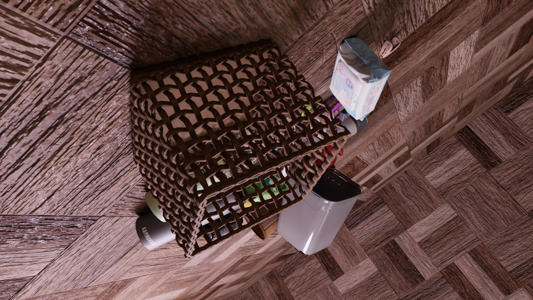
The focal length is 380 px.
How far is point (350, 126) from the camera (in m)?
1.085
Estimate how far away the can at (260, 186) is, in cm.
109.8
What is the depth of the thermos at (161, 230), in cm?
88.2
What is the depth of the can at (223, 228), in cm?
123.6
